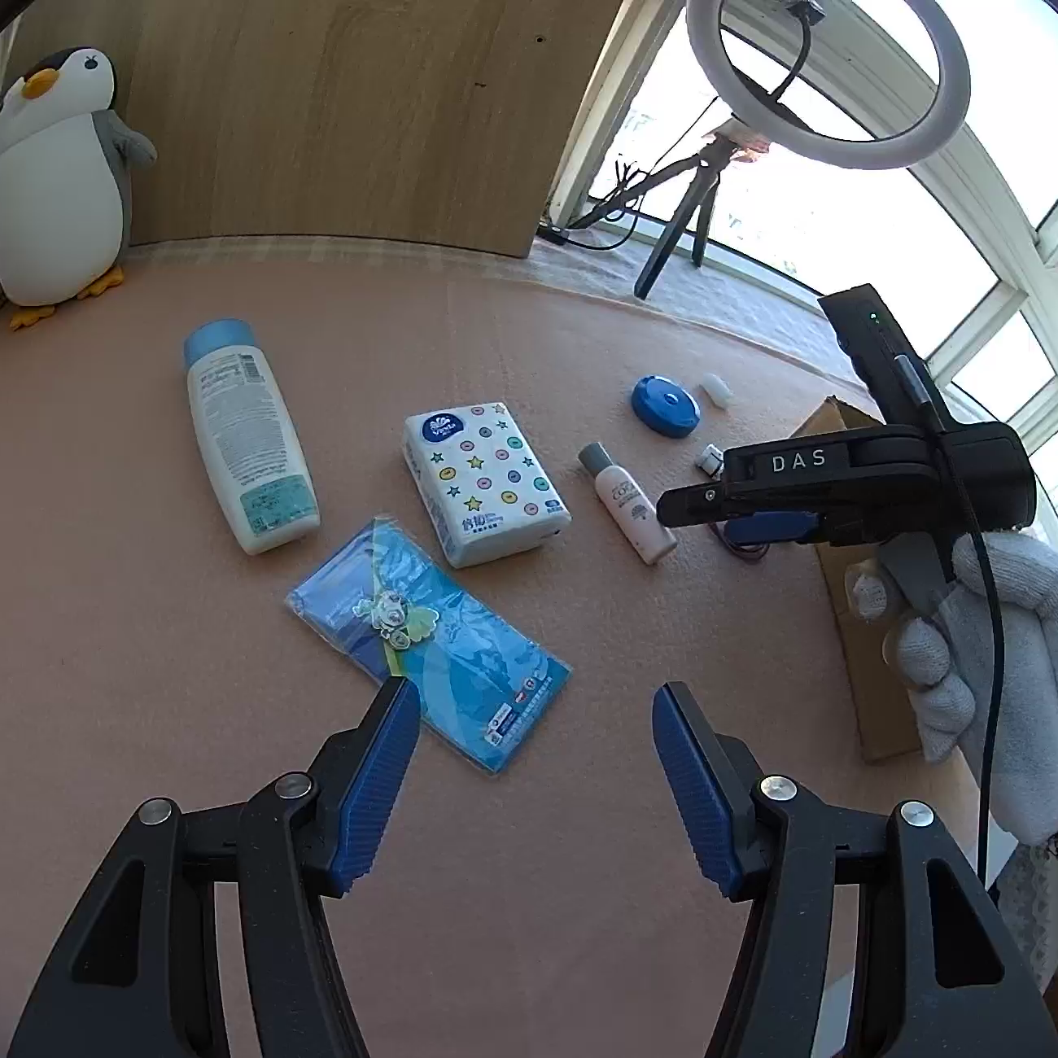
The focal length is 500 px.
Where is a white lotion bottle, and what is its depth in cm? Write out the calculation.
Pixel: (622, 497)
Edge pixels: (588, 446), (663, 555)
Span in the image = sqrt((663 - 588)^2 + (555 - 446)^2) = 132 px
Real span ≈ 7.4 cm
Distance = focal length * real span / span in the image = 500 * 7.4 / 132 = 28.0 cm
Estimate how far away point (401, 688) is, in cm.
10.8
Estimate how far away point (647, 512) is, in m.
0.26
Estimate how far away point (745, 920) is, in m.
0.18
